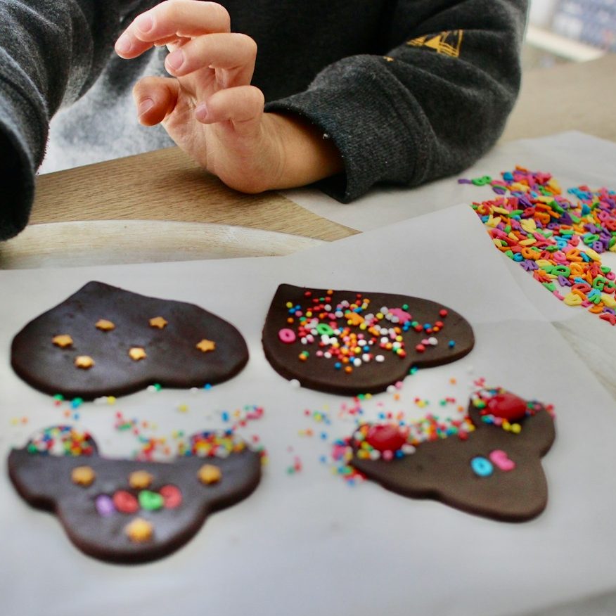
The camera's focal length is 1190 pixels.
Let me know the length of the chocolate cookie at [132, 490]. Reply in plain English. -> Roughly 8.0 cm.
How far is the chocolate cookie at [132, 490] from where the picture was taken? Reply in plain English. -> I'd estimate 40.6 cm.
